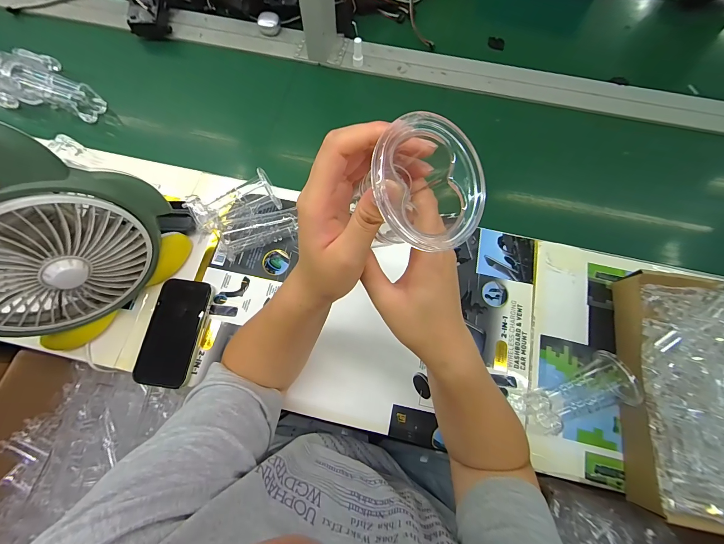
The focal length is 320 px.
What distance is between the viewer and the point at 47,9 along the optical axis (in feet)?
2.30

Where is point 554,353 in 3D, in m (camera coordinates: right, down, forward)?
(0.279, 0.118, 0.454)

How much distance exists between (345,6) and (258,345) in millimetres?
694

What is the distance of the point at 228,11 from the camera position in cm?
72.1

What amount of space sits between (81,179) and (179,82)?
1.609 ft

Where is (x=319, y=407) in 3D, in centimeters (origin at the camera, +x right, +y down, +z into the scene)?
(-6.1, 19.5, 45.0)

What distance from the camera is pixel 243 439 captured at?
0.30 meters

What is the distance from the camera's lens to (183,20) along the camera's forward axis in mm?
686

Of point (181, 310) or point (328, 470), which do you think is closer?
point (328, 470)

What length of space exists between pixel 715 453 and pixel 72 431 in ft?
3.02

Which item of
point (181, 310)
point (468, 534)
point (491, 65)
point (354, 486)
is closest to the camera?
point (468, 534)

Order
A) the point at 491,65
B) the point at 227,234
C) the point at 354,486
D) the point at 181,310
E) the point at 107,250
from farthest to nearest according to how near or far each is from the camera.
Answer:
the point at 491,65, the point at 181,310, the point at 227,234, the point at 107,250, the point at 354,486

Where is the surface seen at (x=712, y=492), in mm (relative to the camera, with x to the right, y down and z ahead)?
(397, 250, 353)

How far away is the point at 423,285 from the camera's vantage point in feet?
0.72

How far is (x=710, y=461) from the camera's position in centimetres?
34.8

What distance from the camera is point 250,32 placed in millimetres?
673

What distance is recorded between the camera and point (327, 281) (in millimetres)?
214

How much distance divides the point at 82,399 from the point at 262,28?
80.4 cm

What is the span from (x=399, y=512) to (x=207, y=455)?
0.622 ft

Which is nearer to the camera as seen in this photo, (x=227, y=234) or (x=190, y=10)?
(x=227, y=234)

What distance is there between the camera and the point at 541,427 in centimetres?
41.4

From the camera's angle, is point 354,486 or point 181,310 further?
point 181,310

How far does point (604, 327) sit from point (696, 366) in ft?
0.36
